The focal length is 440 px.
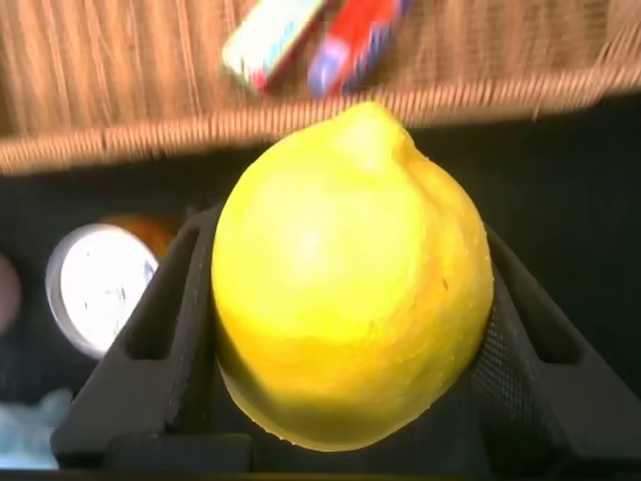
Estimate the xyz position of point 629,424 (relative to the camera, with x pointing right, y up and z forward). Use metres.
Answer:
(0.053, -0.032, 0.076)

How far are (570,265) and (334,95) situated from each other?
0.167 m

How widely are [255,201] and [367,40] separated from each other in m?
0.166

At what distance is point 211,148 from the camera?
0.268 meters

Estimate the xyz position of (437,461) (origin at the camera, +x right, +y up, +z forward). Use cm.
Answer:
(7.5, -14.3, 28.1)

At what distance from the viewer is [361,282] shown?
0.261 ft

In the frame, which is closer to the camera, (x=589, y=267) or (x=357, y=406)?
(x=357, y=406)

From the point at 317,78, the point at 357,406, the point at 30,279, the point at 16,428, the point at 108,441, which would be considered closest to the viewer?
the point at 108,441

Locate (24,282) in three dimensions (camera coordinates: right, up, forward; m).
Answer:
(-0.207, -0.029, 0.293)

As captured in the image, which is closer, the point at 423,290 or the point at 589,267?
the point at 423,290

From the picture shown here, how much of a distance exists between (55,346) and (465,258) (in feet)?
1.013

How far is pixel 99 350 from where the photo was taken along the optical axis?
19.7 cm

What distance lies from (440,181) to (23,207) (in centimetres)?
29.7

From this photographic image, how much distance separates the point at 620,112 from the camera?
0.245 metres

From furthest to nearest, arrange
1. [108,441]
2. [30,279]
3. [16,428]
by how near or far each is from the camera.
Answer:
1. [30,279]
2. [16,428]
3. [108,441]

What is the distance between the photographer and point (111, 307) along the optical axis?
19.5 centimetres

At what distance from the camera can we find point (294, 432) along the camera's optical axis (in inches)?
3.98

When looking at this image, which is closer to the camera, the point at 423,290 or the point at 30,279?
the point at 423,290

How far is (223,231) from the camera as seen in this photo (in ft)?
0.326

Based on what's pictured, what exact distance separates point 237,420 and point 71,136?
8.03 inches

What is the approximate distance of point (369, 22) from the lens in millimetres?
221

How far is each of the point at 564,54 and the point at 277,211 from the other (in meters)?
0.228

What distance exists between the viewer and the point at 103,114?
0.875ft
